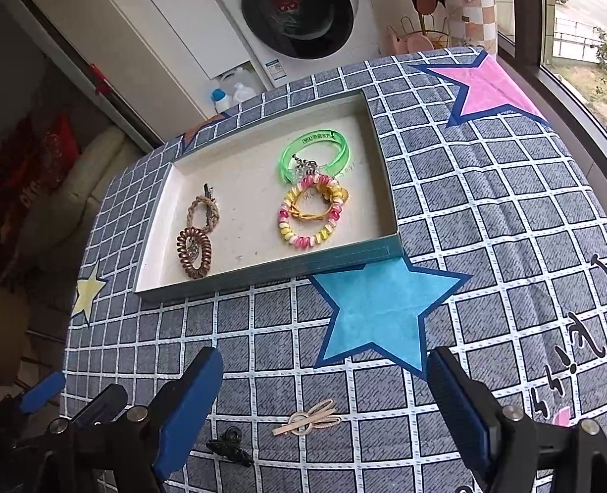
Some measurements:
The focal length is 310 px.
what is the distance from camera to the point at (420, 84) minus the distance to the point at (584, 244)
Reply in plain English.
The additional distance from the camera to the point at (420, 84), beyond the point at (584, 244), is 6.4 in.
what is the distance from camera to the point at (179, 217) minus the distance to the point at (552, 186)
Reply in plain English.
The additional distance from the camera to the point at (179, 217), beyond the point at (552, 186), is 6.8 in.
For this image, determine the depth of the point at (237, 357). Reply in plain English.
The camera depth at the point at (237, 357) is 10.0 in.
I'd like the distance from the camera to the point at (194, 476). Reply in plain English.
The image puts the point at (194, 476) at a depth of 8.3 in.
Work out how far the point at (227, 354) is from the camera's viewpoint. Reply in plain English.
From the lens, the point at (227, 354) is about 10.3 in away.
